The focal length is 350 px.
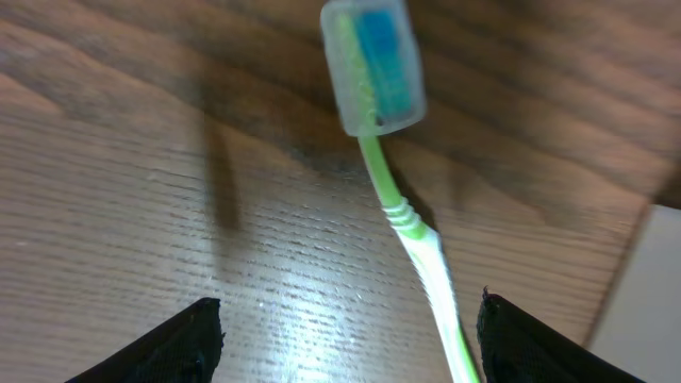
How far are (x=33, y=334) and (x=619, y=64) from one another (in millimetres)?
221

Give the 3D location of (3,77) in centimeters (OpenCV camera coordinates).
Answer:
(-9.8, -3.3, 9.9)

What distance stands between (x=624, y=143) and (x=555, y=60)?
0.040 m

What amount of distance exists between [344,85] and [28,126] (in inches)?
3.79

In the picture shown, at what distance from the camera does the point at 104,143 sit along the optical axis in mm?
106

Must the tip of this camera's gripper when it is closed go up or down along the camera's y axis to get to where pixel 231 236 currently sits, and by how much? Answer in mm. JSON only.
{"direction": "up", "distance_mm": 19}

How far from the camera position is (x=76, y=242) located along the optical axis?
114mm

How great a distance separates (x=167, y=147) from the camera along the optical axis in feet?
0.354

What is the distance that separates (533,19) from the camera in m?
0.106

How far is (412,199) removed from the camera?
0.390 feet

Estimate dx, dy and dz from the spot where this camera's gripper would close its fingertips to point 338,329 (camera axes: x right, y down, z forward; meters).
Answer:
(-0.001, 0.018, 0.034)

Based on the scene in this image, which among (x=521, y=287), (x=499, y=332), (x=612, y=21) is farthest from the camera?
(x=521, y=287)

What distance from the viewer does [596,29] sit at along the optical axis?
0.357 ft

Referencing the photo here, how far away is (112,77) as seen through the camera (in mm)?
101

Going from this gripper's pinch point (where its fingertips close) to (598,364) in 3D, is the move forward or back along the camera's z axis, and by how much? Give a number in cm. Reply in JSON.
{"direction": "back", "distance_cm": 3.0}

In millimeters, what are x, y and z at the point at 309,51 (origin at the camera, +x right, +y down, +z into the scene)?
(-10, -42, 103)

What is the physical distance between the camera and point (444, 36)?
106mm

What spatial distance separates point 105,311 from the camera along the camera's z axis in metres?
0.121

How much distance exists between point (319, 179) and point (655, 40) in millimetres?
118

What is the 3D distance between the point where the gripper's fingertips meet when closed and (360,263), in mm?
30

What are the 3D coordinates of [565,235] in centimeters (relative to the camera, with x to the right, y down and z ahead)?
(8.3, 1.6, 12.8)

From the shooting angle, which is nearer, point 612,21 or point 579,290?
point 612,21

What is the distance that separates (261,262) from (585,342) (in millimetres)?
135

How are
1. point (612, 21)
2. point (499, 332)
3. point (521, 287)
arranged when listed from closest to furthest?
point (499, 332) → point (612, 21) → point (521, 287)

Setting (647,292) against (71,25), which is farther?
(647,292)

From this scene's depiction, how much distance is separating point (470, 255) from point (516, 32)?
0.250ft
